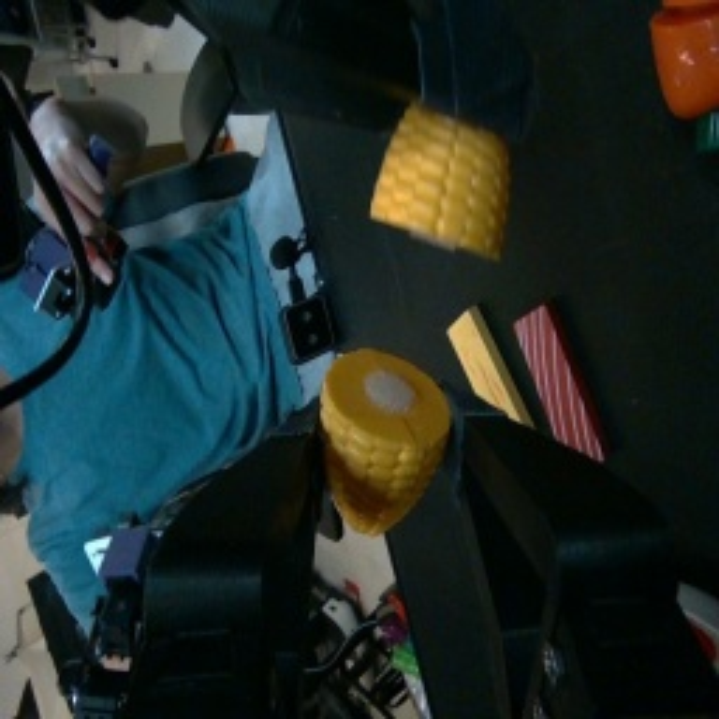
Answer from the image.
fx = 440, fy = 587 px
Prompt: What's the z-distance of point (436,596) from the camera? Give it in cm.
Response: Somewhere near 49.3 centimeters.

Prompt: does point (226,613) sit further than 10 centimeters away from the lens
Reply YES or NO.
Response: NO

Prompt: Distance from camera to point (616,369): does it exceed 45 centimeters? Reply YES or NO.
Response: NO

Prompt: Give the 3D distance separating point (650,605) and point (436,596). Give it in cm.
Response: My estimate is 45.6 centimeters.

Prompt: does the camera sit more than 10 centimeters from point (554,256)
Reply YES or NO.
Response: YES

Prompt: farther from camera: point (349,183) or point (596,675)?
Response: Point (349,183) is the farther one.

Prompt: Could you estimate how far point (650,605) is from the camera? Give it in cm.
Response: Close to 7.1 centimeters.

